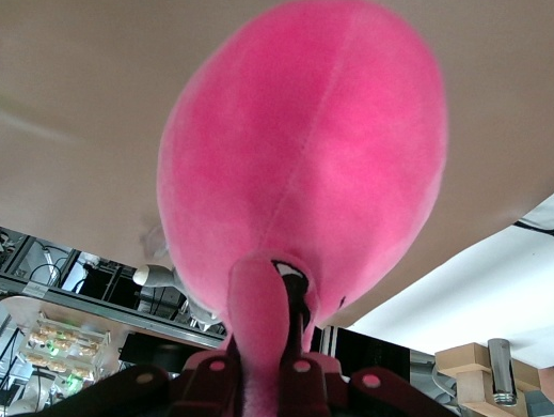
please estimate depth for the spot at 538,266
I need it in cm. Roughly 87.2 centimeters.
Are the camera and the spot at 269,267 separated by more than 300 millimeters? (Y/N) N.
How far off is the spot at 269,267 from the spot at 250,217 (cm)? Roughly 2.9 centimeters.
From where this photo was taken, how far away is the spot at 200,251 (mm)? Roughly 169 millimeters.
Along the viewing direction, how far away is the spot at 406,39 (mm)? Roughly 188 millimeters.
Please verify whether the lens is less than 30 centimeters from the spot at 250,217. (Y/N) Y.
